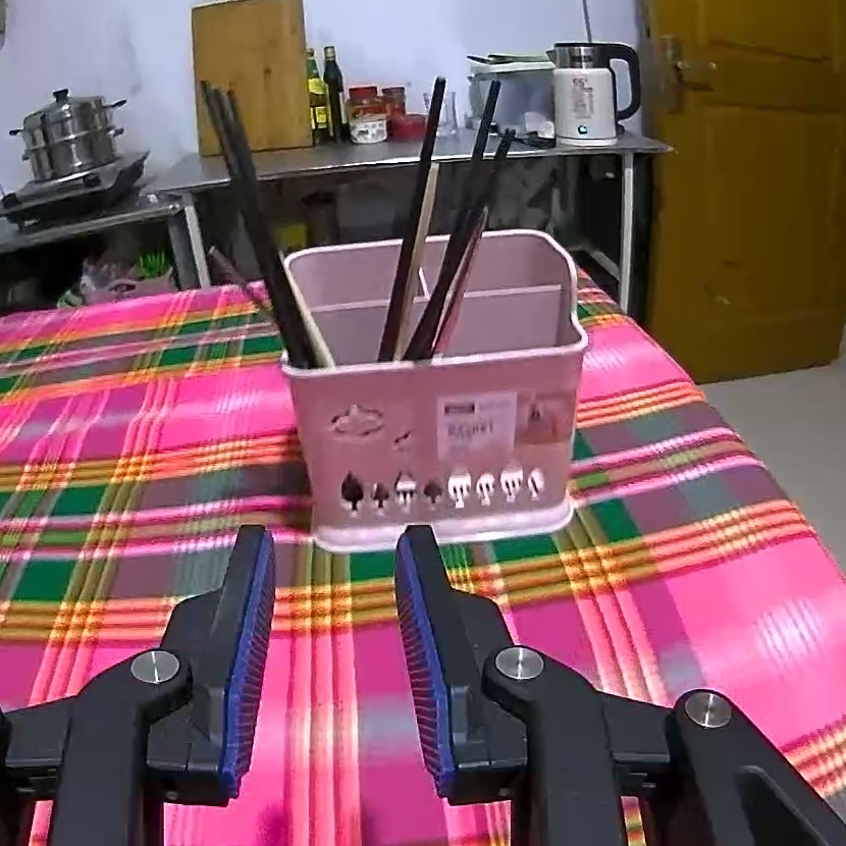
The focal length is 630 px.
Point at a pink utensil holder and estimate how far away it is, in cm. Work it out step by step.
Location: (461, 443)
Edges: (294, 404), (579, 377)
Apparent size = sqrt((579 - 294)^2 + (404 - 377)^2) = 286 px
True size ≈ 13.7 cm
Depth = focal length * true size / apparent size = 630 * 13.7 / 286 = 30.2 cm
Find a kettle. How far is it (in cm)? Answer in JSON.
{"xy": [590, 112], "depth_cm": 119.2}
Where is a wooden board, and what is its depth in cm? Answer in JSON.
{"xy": [245, 43], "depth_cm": 149.6}
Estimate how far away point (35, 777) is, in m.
0.064
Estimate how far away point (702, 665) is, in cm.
23.1
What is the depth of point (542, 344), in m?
0.324
